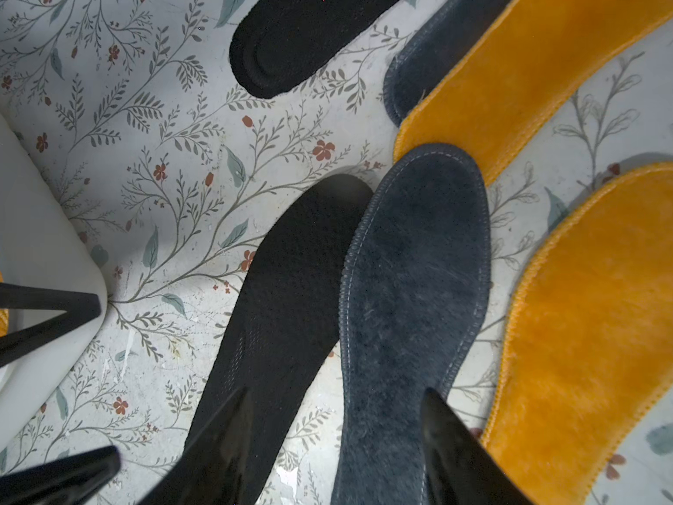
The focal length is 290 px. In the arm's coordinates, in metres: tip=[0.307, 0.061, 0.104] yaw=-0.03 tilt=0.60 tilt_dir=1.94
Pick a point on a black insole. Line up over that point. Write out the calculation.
Black insole: pixel (282, 331)
Going straight down, the gripper lands at: (376, 340)
Gap right in the picture ~ -0.065 m
Gap up in the picture ~ 0.000 m
Picture right, in the arm's axes = (cos(yaw), sin(yaw)) = (cos(-0.03), sin(-0.03)) = (1.000, -0.030)
Picture up, in the arm's axes = (-sin(yaw), cos(yaw)) = (0.030, 1.000)
Move = gap right * picture right + gap up * picture up = -0.065 * (1.000, -0.030) + 0.000 * (0.030, 1.000) = (-0.065, 0.002) m
Goal = tip + move = (0.307, 0.061) + (-0.065, 0.002) = (0.242, 0.063) m
Length of the move = sqrt((-0.065)**2 + 0.002**2) = 0.065 m
Lined up already (within 0.02 m)? 0.065 >= 0.02, so no
